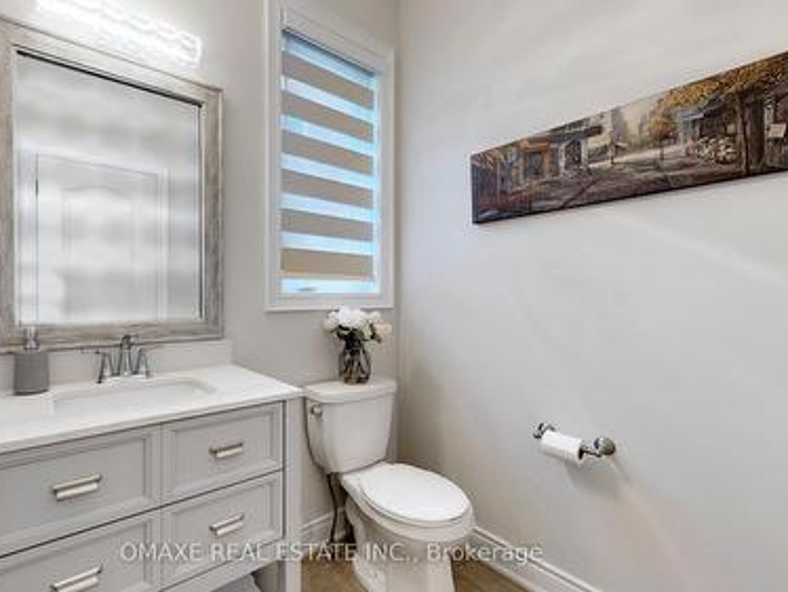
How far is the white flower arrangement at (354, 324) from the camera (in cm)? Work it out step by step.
Opposite edges: (324, 318), (392, 330)
Physical size ≈ 29.4 cm
Apparent size = √((392 - 324)² + (330 - 318)²) = 69 px
Focal length ≈ 430 px
Depth = focal length · physical size / apparent size = 430 · 29.4 / 69 = 183.2 cm
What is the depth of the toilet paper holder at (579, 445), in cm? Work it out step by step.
Opposite edges: (532, 435), (613, 454)
Physical size ≈ 27.2 cm
Apparent size = √((613 - 532)² + (454 - 435)²) = 83 px
Depth = focal length · physical size / apparent size = 430 · 27.2 / 83 = 140.9 cm
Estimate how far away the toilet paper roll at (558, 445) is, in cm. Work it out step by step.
Opposite edges: (538, 440), (580, 452)
Physical size ≈ 14.7 cm
Apparent size = √((580 - 538)² + (452 - 440)²) = 44 px
Depth = focal length · physical size / apparent size = 430 · 14.7 / 44 = 143.7 cm
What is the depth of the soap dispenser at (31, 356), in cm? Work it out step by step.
Opposite edges: (32, 325), (31, 394)
Physical size ≈ 19.1 cm
Apparent size = √((32 - 31)² + (394 - 325)²) = 69 px
Depth = focal length · physical size / apparent size = 430 · 19.1 / 69 = 119.0 cm
